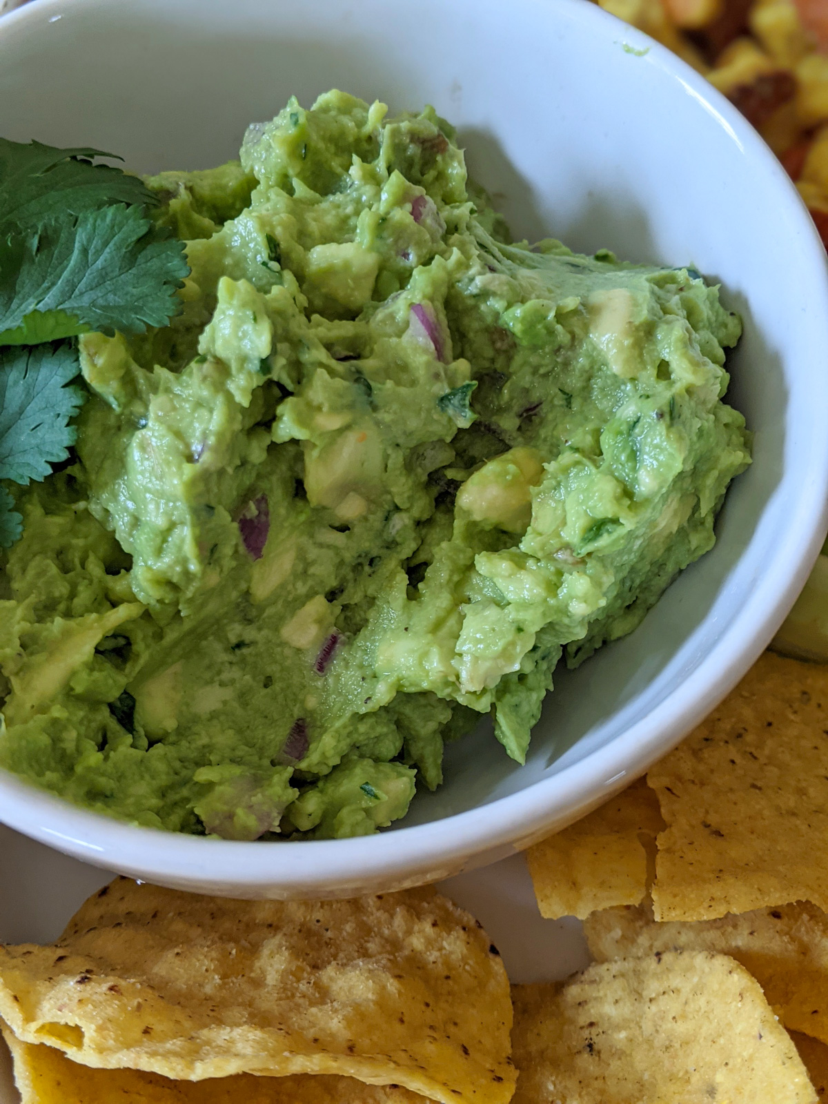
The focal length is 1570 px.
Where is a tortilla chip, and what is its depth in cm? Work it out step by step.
Pixel: (599, 857)
Opposite edges: (539, 908), (657, 806)
Size in the image = √((657 − 539)² + (908 − 806)²) = 156 px
Actual size ≈ 2.3 cm
Distance = focal length × actual size ÷ size in the image = 1570 × 2.3 ÷ 156 = 23.1 cm
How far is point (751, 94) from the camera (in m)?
0.268
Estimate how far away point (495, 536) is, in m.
0.209
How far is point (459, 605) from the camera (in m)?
0.205
